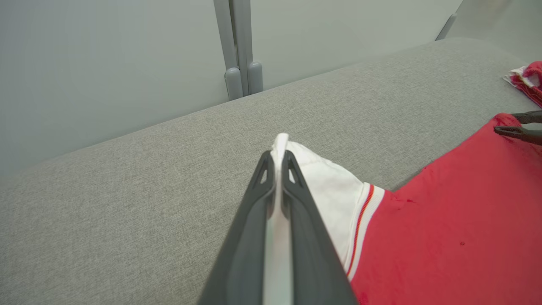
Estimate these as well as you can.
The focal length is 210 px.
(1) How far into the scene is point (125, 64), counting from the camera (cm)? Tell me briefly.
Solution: The estimated depth of point (125, 64) from the camera is 40.5 centimetres.
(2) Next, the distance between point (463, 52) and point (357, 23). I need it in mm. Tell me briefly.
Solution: As the crow flies, point (463, 52) to point (357, 23) is 318 millimetres.
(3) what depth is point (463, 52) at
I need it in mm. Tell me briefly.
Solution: In camera coordinates, point (463, 52) has a depth of 399 millimetres.
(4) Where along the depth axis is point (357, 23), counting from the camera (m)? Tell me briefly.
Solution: Point (357, 23) appears at a camera distance of 0.623 metres.
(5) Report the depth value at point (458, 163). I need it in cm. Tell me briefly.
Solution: In this image, the depth of point (458, 163) is roughly 22.2 centimetres.
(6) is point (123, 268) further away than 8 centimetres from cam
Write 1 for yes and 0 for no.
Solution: 1
